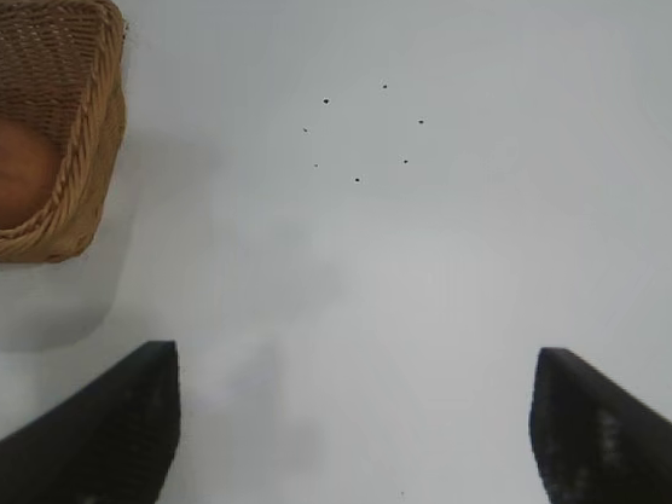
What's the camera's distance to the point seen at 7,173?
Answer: Approx. 40.6 centimetres.
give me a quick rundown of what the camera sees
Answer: A mostly empty white surface with a small ring of dots near the upper middle. A brown wicker basket is cut off at the upper left, with part of a rounded orange-brown shape visible inside. Two dark gripper fingers poke in from the bottom corners.
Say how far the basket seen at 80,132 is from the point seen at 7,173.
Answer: Approx. 6.9 centimetres.
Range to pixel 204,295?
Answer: Approx. 40.8 centimetres.
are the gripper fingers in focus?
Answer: No, they're blurry.
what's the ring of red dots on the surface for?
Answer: The dots in that ring are black, not red, and nothing in view shows what they're for.
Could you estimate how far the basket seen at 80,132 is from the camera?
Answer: Approx. 37.5 centimetres.
